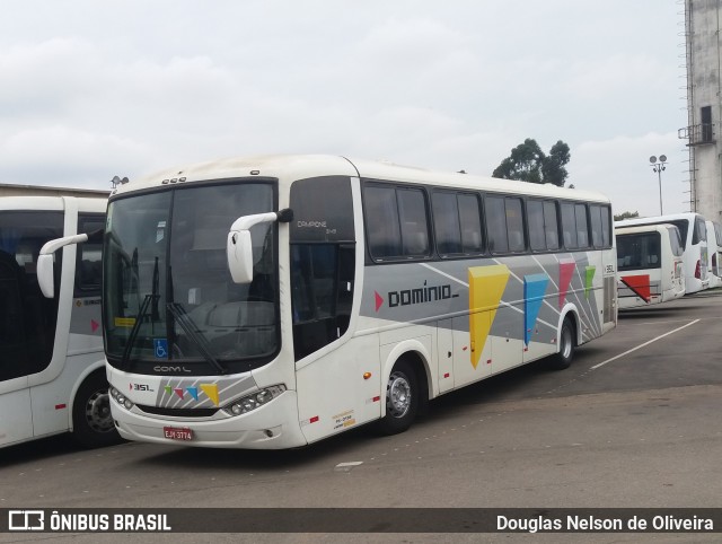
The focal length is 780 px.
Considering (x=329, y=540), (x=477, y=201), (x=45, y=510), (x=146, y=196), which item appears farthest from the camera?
(x=477, y=201)

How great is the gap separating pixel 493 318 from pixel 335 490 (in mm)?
5174

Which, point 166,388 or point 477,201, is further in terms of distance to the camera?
point 477,201

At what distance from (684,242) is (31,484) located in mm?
24048

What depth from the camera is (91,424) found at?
988 centimetres

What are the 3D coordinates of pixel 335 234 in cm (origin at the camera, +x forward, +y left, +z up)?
(837, 27, 40)

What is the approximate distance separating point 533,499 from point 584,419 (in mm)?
3549

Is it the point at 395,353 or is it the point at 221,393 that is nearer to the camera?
the point at 221,393

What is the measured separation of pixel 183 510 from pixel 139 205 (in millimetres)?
3257

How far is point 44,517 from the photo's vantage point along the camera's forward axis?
6758 mm

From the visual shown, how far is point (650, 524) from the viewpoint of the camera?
18.6 feet

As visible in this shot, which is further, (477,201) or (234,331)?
(477,201)

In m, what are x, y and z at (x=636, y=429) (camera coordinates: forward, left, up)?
(8.87, -3.13, -1.79)

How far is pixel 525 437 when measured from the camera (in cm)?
874

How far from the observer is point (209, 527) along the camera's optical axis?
20.1 feet

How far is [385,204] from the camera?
9305 mm

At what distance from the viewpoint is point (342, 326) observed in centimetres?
832

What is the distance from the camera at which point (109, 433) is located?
1008cm

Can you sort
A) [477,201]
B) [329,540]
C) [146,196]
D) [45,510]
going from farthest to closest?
[477,201], [146,196], [45,510], [329,540]

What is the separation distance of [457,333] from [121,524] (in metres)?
5.39

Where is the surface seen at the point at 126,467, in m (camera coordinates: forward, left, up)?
(8.54, 2.56, -2.14)

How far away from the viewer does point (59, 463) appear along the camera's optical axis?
360 inches

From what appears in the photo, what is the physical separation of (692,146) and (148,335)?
199 feet
